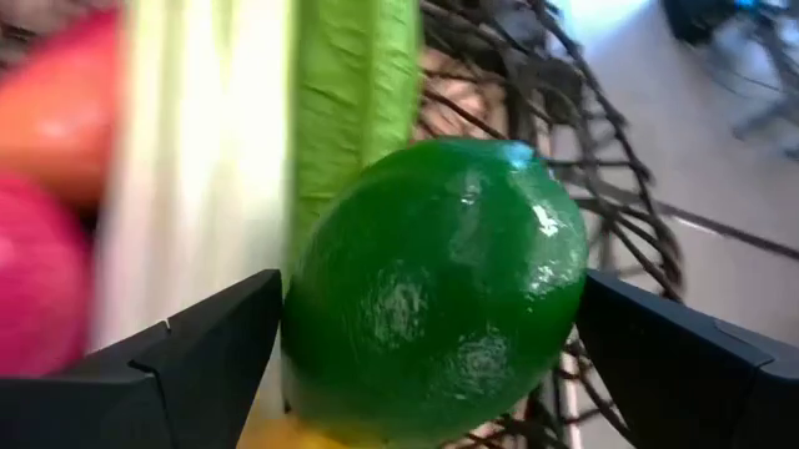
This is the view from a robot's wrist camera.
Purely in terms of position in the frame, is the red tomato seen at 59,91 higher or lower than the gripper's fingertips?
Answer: higher
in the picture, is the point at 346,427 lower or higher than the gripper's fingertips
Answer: lower
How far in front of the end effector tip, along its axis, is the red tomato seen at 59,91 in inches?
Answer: 1.3 inches
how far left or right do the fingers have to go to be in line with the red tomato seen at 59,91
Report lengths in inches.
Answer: 4.5 inches to the left
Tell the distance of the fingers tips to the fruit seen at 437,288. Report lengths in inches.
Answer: 1.2 inches
